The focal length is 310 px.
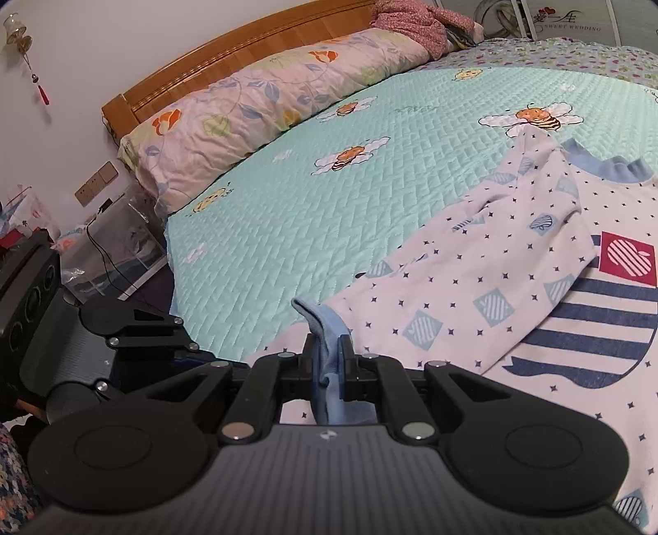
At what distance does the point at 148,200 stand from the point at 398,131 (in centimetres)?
95.1

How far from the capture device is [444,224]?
0.824ft

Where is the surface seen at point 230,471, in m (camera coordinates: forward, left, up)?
(0.043, 0.018, -0.035)

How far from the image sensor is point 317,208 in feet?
1.355

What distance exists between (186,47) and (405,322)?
1658 mm

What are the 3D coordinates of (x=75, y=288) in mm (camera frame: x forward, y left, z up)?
(915, 1035, -78)

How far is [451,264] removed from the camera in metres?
0.227

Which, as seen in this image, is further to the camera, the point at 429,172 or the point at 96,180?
the point at 96,180

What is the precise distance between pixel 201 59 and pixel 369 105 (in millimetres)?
944

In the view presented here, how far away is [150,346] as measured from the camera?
0.615 ft

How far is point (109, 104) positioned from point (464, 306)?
4.992ft

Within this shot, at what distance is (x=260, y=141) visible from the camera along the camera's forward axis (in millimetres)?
842

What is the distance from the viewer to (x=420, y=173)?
1.211ft

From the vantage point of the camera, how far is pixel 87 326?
16.7 cm

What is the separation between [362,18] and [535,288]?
74.13 inches

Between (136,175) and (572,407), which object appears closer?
(572,407)

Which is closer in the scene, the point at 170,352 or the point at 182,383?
the point at 182,383

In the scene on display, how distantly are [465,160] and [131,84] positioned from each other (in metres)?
1.533

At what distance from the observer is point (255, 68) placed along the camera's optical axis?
842 mm

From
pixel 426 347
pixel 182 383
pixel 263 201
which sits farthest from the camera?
pixel 263 201

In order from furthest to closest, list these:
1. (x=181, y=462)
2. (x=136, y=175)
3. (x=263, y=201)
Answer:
(x=136, y=175), (x=263, y=201), (x=181, y=462)

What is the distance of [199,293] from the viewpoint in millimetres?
378

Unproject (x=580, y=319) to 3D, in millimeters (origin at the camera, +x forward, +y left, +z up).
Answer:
(147, -160, -33)
